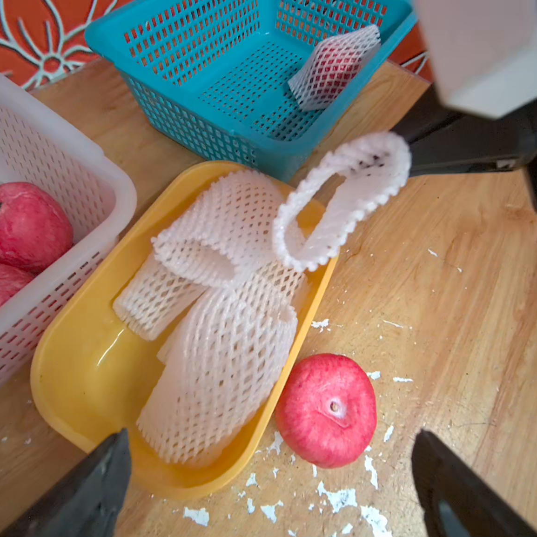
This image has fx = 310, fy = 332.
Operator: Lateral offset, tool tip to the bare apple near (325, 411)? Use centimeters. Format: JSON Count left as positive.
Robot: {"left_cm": -4.2}
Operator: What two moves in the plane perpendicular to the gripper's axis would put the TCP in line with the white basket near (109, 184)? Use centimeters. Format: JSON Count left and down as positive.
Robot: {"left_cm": 13.2, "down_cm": -3.1}
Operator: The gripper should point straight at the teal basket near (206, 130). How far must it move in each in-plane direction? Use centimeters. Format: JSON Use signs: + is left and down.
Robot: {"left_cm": 6.9, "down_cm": -6.2}
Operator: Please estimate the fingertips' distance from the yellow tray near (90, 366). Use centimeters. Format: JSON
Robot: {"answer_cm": 24.4}
